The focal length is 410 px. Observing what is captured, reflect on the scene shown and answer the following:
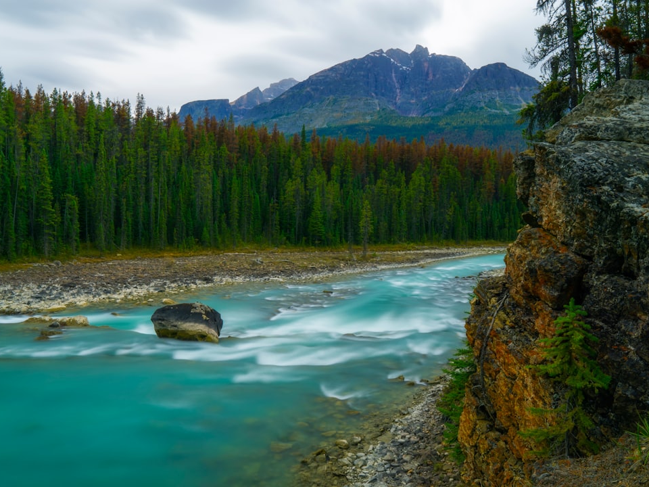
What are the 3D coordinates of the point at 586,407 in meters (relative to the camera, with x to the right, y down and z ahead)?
(3.21, 2.01, 4.90)

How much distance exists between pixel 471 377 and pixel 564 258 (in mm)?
2794

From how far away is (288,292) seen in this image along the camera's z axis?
33.6 meters

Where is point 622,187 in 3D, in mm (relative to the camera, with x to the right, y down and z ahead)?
(4039, -754, 5405)

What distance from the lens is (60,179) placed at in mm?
67223

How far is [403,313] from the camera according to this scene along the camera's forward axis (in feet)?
85.0

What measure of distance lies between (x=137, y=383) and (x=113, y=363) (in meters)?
2.63

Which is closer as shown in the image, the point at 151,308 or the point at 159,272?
the point at 151,308

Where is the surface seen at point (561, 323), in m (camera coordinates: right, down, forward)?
(2.97, 1.00, 5.01)

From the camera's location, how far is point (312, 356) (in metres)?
17.5

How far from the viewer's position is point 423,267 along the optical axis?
53.4 metres

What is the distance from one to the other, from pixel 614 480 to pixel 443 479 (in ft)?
13.5

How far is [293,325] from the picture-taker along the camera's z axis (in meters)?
23.3

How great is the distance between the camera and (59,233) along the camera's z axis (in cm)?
5942

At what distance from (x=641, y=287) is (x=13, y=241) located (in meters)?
62.7

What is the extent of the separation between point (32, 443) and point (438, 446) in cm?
1047

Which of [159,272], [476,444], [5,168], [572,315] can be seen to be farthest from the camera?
[5,168]

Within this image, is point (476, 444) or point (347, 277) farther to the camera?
point (347, 277)

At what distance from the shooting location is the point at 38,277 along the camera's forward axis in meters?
36.4

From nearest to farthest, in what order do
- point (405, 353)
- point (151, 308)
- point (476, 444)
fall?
point (476, 444)
point (405, 353)
point (151, 308)

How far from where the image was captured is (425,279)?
42181mm

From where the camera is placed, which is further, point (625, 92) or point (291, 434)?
point (291, 434)

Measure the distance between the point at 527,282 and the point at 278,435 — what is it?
24.6 feet
